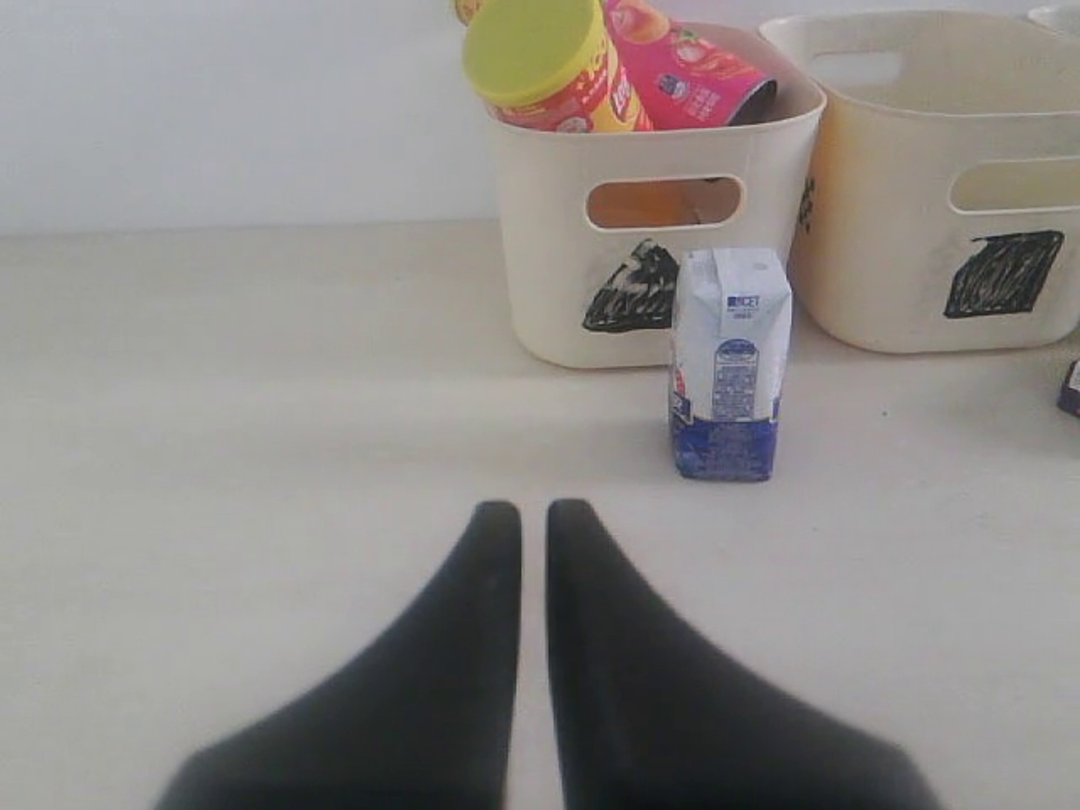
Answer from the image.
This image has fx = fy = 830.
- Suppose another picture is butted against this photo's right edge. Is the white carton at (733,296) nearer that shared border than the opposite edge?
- Yes
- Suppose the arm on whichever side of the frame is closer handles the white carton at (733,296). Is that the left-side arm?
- No
